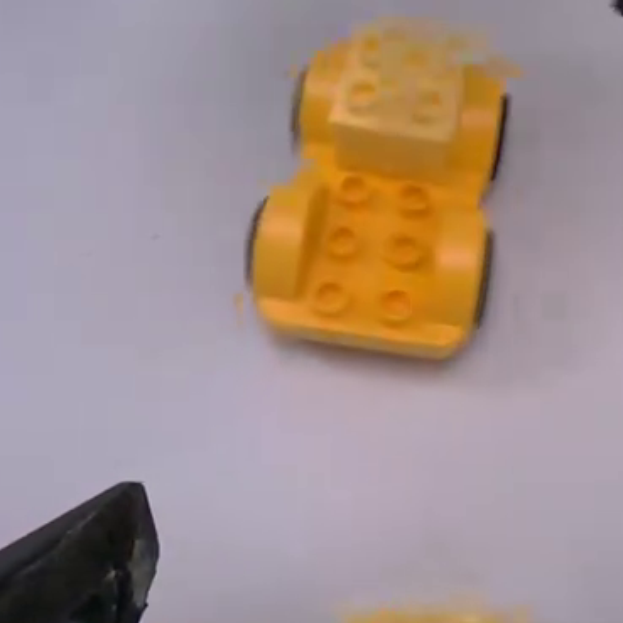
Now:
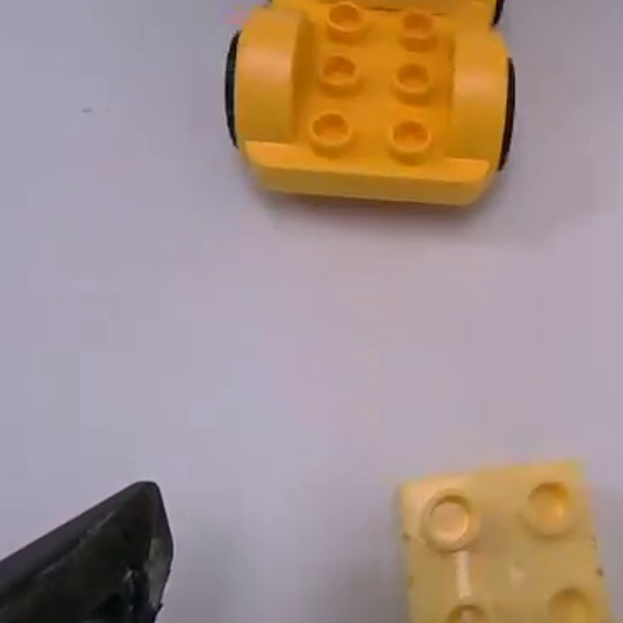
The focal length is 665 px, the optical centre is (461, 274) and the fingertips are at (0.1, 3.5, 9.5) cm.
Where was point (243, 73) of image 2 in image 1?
[263, 238]
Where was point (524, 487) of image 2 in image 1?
out of view
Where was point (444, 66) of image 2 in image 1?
[431, 240]
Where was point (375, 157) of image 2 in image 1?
[365, 320]
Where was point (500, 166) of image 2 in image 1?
[477, 326]
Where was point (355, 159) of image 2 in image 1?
[348, 321]
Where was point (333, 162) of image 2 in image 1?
[330, 322]
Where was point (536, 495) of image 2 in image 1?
out of view
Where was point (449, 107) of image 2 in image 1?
[432, 278]
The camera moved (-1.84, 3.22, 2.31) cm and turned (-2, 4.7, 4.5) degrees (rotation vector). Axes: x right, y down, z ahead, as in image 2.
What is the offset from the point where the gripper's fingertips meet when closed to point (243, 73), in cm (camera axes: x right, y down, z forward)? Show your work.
Same point in image 1: (263, 238)
Lens distortion: small
With the camera's turn undone = (263, 238) rotated by (2, -4.7, -4.5) degrees = (198, 232)
Disparity in y = 232 − 73 = 159 px
Pixels from centre = 232 − 274 = -42 px
Depth = (focal length × move down − pixels from centre × move ahead) ÷ disparity = (665 × 3.22 − (-42) × 2.31) ÷ 159 = (2141.3 − (-97.02)) ÷ 159 = 2238.32 ÷ 159 = 14.1 cm
Right of the camera = (x − centre x) × depth ÷ focal length = (243 − 461) × 14.1 ÷ 665 = -4.6 cm
Down from the camera = (y − centre y) × depth ÷ focal length = (73 − 274) × 14.1 ÷ 665 = -4.3 cm
From the fingertips = (right, down, depth) − fingertips = (-4.6, -4.3, 14.1) − (0.1, 3.5, 9.5) = (-4.7, -7.8, 4.6) cm
Between the fingers? no
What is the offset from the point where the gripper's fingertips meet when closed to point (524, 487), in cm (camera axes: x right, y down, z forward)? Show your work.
Same point in image 1: out of view, so can't triangulate
Estimated depth ≈ 11.2 cm
Right of the camera = (x − centre x) × depth ÷ focal length = (524 − 461) × 11.2 ÷ 665 = 1.1 cm
Down from the camera = (y − centre y) × depth ÷ focal length = (487 − 274) × 11.2 ÷ 665 = 3.6 cm
From the fingertips = (right, down, depth) − fingertips = (1.1, 3.6, 11.2) − (0.1, 3.5, 9.5) = (1.0, 0.1, 1.7) cm
Between the fingers? maybe
